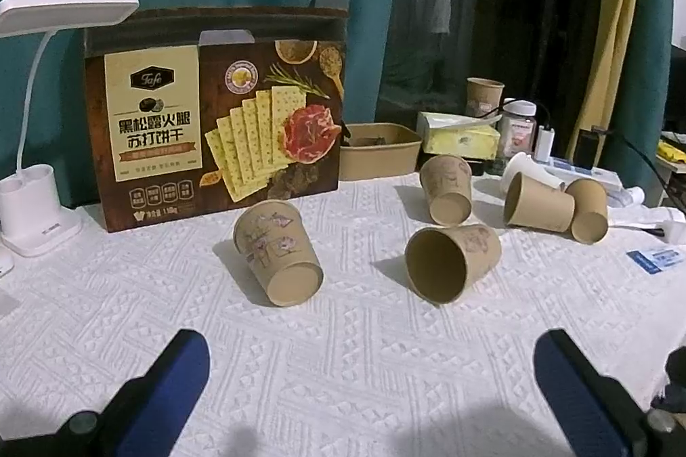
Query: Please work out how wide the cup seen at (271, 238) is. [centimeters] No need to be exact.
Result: 6 centimeters
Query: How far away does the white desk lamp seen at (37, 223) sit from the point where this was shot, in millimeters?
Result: 391 millimeters
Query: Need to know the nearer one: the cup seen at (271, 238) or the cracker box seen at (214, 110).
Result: The cup
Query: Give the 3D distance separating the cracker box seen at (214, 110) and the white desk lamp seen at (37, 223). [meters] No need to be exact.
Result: 0.27 meters
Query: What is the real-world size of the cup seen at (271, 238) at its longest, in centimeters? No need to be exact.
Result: 10 centimeters
